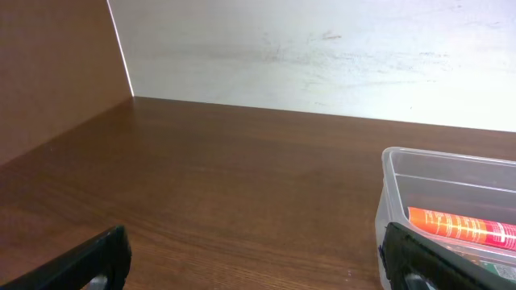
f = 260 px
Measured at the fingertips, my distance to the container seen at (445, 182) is 0.283 meters.
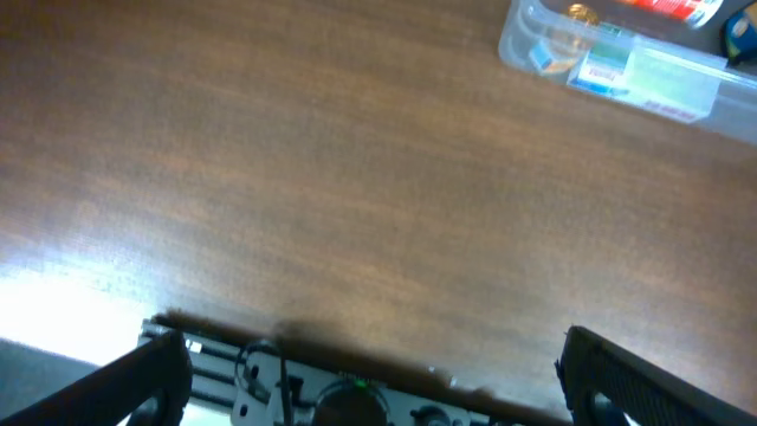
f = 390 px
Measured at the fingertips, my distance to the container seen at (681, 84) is 0.337 meters.
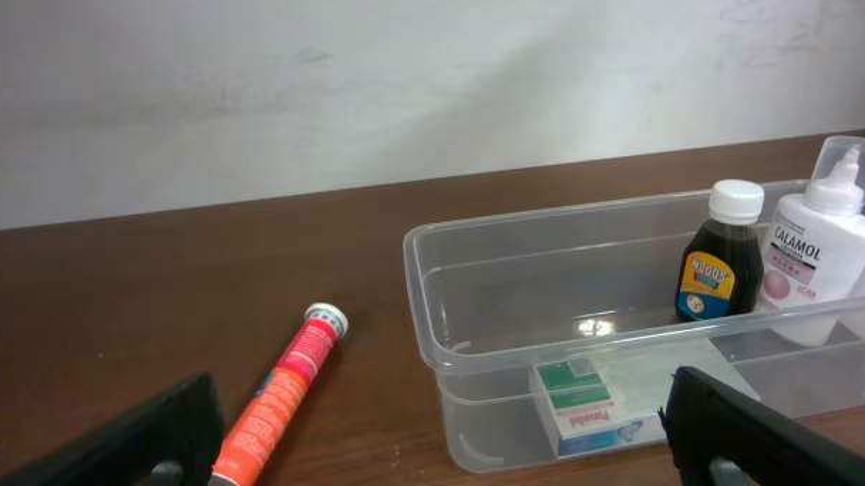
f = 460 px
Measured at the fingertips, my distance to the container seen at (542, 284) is 0.264 meters.
